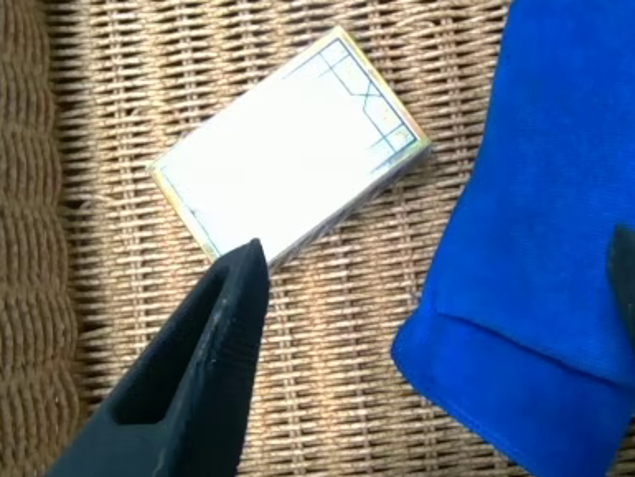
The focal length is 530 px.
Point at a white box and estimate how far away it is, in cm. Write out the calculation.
Location: (289, 169)
Opposite edges: (190, 230), (388, 87)
Size in pixels = sqrt((388 - 190)^2 + (230 - 87)^2) = 244 px
Physical size ≈ 9.7 cm
Depth = focal length * physical size / size in pixels = 530 * 9.7 / 244 = 21.1 cm
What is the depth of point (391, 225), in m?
0.227
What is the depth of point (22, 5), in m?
0.219
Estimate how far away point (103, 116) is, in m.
0.232
